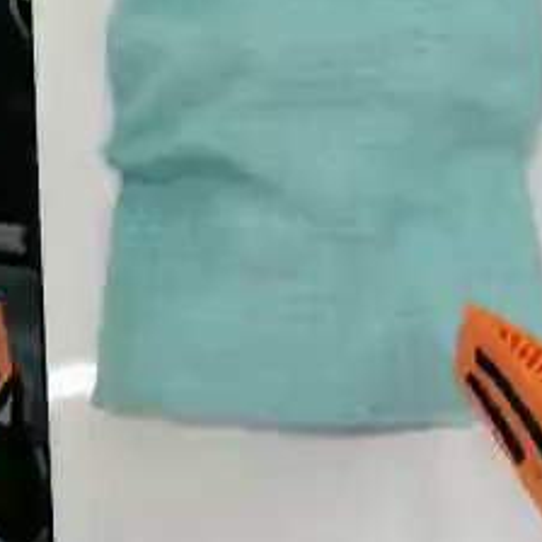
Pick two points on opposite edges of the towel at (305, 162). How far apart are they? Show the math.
True span ≈ 16.3 cm
Endpoints: (105, 156), (529, 170)
Span in pixels = sqrt((529 - 105)^2 + (170 - 156)^2) = 424 px
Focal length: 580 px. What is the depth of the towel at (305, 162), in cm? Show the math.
Depth = focal length * true span / span in pixels = 580 * 16.3 / 424 = 22.3 cm
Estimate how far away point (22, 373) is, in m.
0.985
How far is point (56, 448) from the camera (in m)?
0.209
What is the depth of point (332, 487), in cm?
18.9
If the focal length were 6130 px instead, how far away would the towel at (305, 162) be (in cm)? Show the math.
Depth = focal length * true span / span in pixels = 6130 * 16.3 / 424 = 235.7 cm
